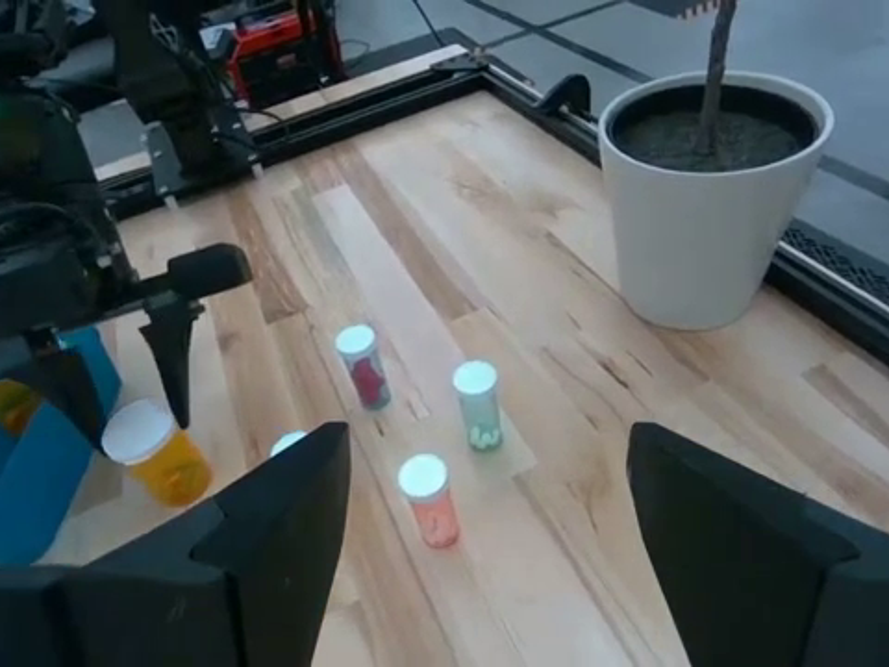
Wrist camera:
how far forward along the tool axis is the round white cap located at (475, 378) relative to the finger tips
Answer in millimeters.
232 mm
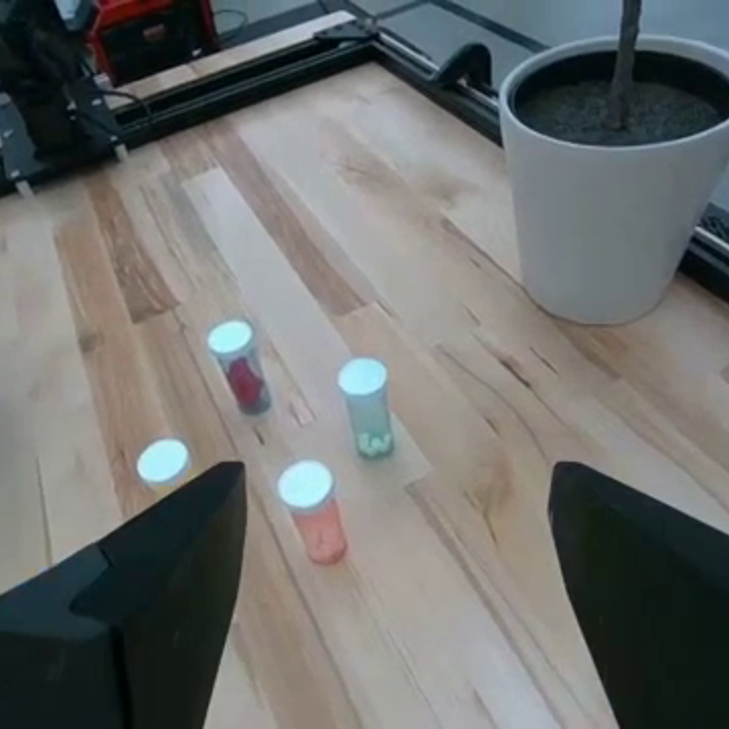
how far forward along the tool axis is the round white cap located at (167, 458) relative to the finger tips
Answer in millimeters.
207 mm
